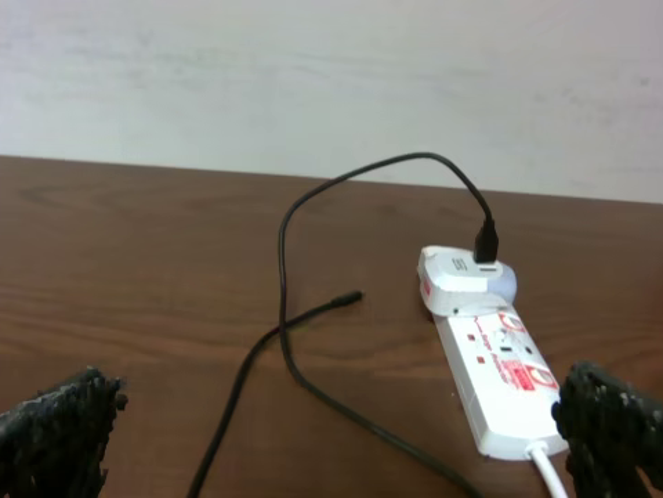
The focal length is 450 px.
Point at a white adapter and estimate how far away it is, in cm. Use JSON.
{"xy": [506, 385], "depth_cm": 28.8}
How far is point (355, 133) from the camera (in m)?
0.59
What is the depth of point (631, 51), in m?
0.54
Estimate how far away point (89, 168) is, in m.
0.60
